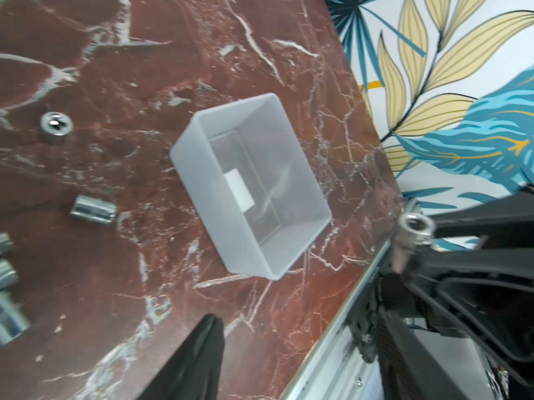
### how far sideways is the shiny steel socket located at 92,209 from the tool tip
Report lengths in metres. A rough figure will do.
0.15 left

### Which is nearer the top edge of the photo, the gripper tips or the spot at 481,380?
the gripper tips

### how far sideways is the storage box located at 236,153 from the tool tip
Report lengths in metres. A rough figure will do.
0.07 left

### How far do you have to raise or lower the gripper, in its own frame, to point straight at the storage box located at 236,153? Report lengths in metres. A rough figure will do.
0.04 down

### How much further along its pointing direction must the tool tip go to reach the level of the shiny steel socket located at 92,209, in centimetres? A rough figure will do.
10

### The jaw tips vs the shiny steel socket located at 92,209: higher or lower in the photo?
lower

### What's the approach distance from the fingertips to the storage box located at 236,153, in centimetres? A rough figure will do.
23

